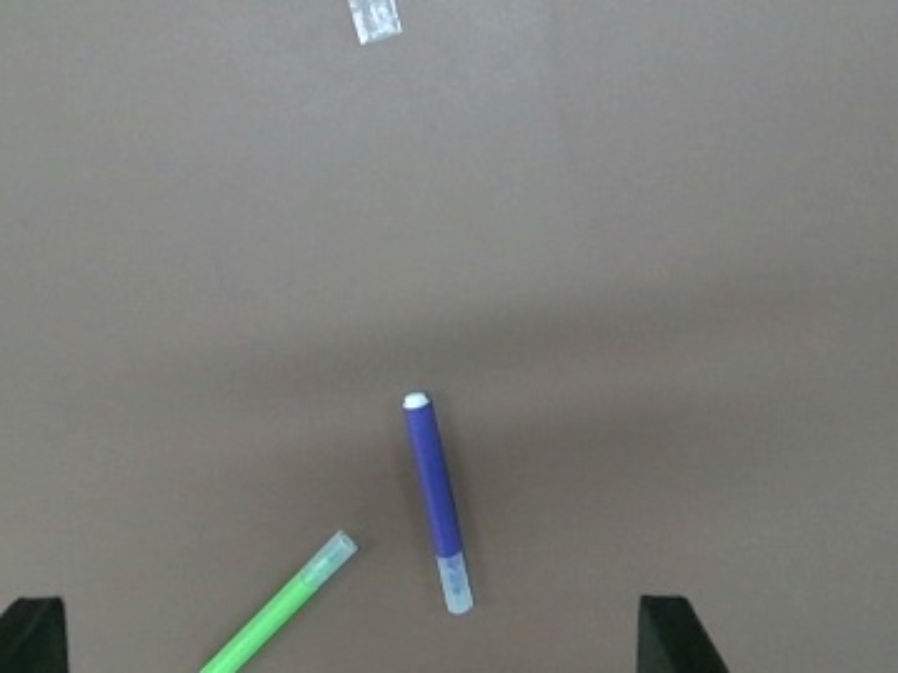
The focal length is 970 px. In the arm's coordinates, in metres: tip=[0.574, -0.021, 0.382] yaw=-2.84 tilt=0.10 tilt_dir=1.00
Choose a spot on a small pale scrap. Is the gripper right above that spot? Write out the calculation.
Small pale scrap: pixel (371, 3)
Going straight down, the gripper lands at: (448, 260)
Gap right in the picture: about -0.041 m
Gap up in the picture: about 0.143 m
Picture right, in the arm's axes = (cos(yaw), sin(yaw)) = (cos(-2.84), sin(-2.84)) = (-0.955, -0.297)
Picture up, in the arm's axes = (-sin(yaw), cos(yaw)) = (0.297, -0.955)
Move = gap right * picture right + gap up * picture up = -0.041 * (-0.955, -0.297) + 0.143 * (0.297, -0.955) = (0.082, -0.124) m
New position = tip + move = (0.574, -0.021) + (0.082, -0.124) = (0.656, -0.145) m
Distance to move = sqrt(0.082^2 + (-0.124)^2) = 0.149 m
Lined up (within 0.02 m)? 0.149 >= 0.02, so no
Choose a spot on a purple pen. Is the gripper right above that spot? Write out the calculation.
Purple pen: pixel (416, 406)
Going straight down, the gripper lands at: (448, 260)
Gap right in the picture: about -0.020 m
Gap up in the picture: about -0.083 m
Picture right, in the arm's axes = (cos(yaw), sin(yaw)) = (cos(-2.84), sin(-2.84)) = (-0.955, -0.297)
Picture up, in the arm's axes = (-sin(yaw), cos(yaw)) = (0.297, -0.955)
Move = gap right * picture right + gap up * picture up = -0.020 * (-0.955, -0.297) + (-0.083) * (0.297, -0.955) = (-0.006, 0.085) m
New position = tip + move = (0.574, -0.021) + (-0.006, 0.085) = (0.568, 0.064) m
Distance to move = sqrt((-0.006)^2 + 0.085^2) = 0.085 m
Lined up (within 0.02 m)? 0.085 >= 0.02, so no
